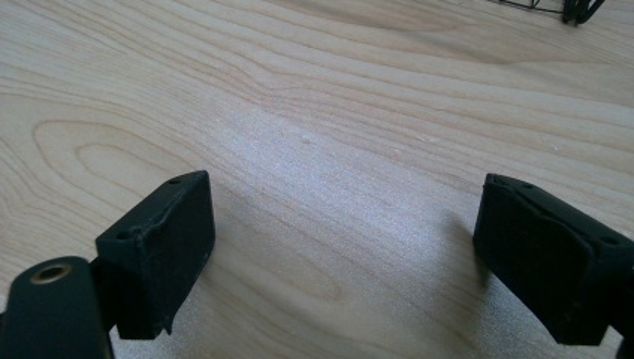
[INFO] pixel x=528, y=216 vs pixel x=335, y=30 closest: pixel x=528, y=216
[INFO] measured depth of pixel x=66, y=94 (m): 0.127
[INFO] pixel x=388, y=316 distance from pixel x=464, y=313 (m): 0.022
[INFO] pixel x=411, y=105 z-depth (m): 0.124
